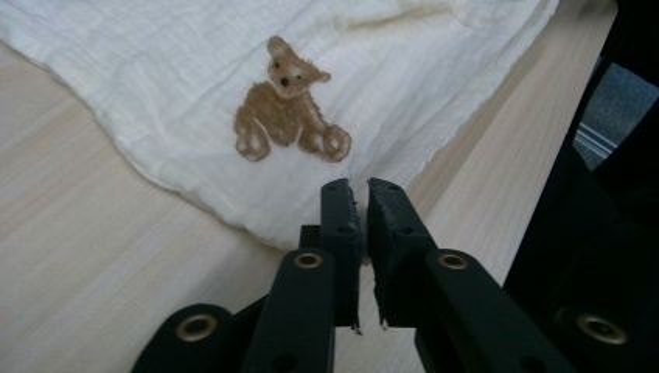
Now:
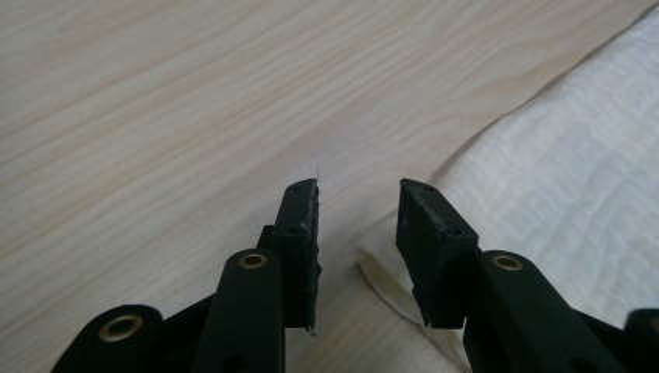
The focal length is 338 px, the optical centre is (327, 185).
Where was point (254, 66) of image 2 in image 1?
out of view
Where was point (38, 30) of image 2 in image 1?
out of view
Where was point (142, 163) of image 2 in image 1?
out of view
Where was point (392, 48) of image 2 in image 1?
out of view
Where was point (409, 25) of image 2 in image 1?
out of view
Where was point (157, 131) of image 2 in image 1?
out of view
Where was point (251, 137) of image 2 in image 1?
out of view
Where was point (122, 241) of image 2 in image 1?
out of view
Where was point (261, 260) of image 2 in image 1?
on the gripper
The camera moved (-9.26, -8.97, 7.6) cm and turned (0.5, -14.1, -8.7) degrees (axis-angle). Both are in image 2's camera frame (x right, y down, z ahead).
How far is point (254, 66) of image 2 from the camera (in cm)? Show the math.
Same point in image 1: out of view, so can't triangulate
Depth by eye ≈ 16.2 cm
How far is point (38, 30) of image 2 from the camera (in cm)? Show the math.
Same point in image 1: out of view, so can't triangulate
Depth by eye ≈ 17.2 cm
